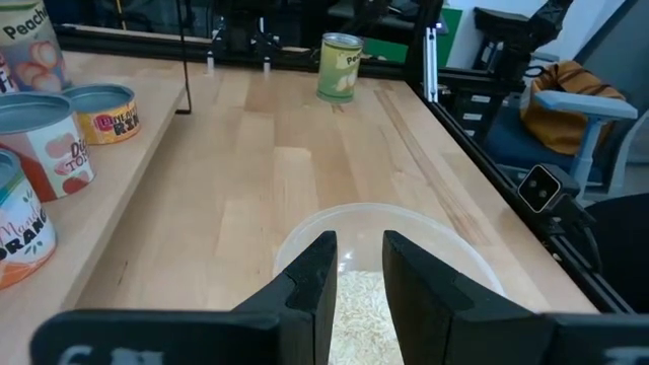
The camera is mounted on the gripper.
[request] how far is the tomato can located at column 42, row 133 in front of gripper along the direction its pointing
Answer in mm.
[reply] I'd say 113 mm.
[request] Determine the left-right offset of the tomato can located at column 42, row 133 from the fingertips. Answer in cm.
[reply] It comes to 20 cm to the left.
